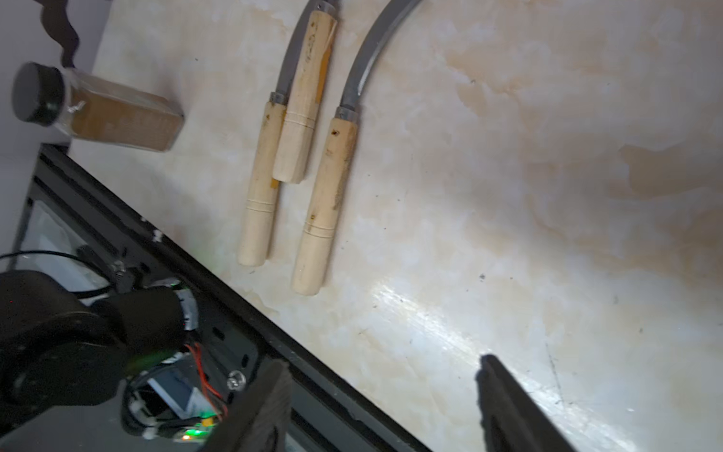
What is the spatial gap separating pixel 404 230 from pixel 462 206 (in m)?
0.046

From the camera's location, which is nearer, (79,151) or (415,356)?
(415,356)

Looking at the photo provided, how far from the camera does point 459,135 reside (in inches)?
8.63

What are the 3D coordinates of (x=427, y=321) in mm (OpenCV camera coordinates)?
(48, 62, 232)

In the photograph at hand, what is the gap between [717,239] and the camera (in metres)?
0.161

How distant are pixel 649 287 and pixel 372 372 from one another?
0.187 m

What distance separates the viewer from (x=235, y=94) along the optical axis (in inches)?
12.20

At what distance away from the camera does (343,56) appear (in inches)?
10.22

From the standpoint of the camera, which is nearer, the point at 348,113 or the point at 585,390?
the point at 585,390

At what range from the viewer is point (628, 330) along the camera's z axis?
7.09 inches

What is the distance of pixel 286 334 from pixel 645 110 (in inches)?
11.75

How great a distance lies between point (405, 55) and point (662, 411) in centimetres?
26.3

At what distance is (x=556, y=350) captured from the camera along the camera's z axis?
196mm

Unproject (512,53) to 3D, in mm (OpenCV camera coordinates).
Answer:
(103, -110, 203)

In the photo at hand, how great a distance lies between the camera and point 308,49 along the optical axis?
0.248 metres

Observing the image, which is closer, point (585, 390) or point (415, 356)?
point (585, 390)

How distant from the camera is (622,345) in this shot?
7.14 inches
